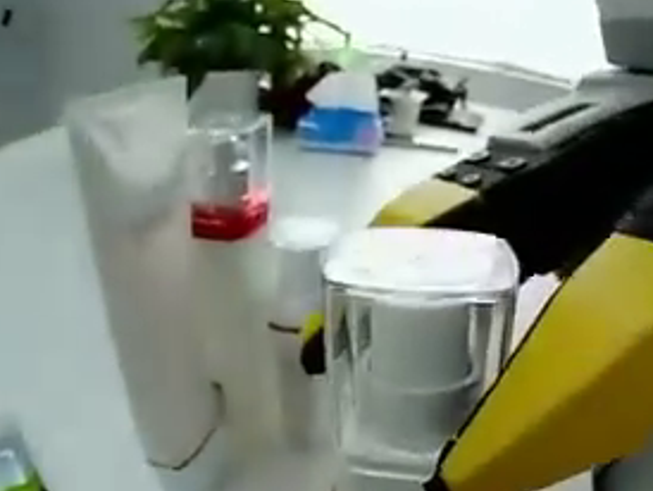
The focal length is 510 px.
Operator: Is point <651, 361> farther from the camera than the white tube located at <144, 270>, or is it the other way around?
Robot: The white tube located at <144, 270>
Operator: Need depth of the red-collared pump bottle located at <225, 234> from the camera. A rough figure will do.
Robot: 21 cm
Operator: Tell me how far into the scene point <263, 349> sits, measured from the camera. A rough figure will do.
Robot: 23 cm
Operator: Depth reading at point <389, 39>? A rough figure will do.
Robot: 222 cm
Operator: What's the camera depth reading for point <182, 134>? A rough figure will do.
Robot: 18 cm
